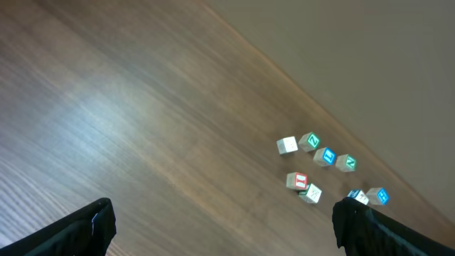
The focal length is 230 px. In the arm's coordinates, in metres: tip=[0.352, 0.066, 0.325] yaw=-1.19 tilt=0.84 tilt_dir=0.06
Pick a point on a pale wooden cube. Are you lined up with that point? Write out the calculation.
Pale wooden cube: at (286, 144)
Spot straight below the gripper: (162, 206)
Gap right in the picture ≈ 0.244 m
Gap up in the picture ≈ 0.128 m
Picture right, in the arm's axes = (cos(yaw), sin(yaw)) = (cos(-1.19), sin(-1.19)) = (0.372, -0.928)
Picture up, in the arm's axes = (-sin(yaw), cos(yaw)) = (0.928, 0.372)
Move = gap right · picture right + gap up · picture up = 0.244 · (0.372, -0.928) + 0.128 · (0.928, 0.372) = (0.210, -0.179) m
New position = tip + move = (0.352, 0.066) + (0.210, -0.179) = (0.562, -0.113) m
Length of the move = √(0.210² + (-0.179)²) = 0.276 m
Lined up (within 0.02 m)? 0.276 ≥ 0.02, so no
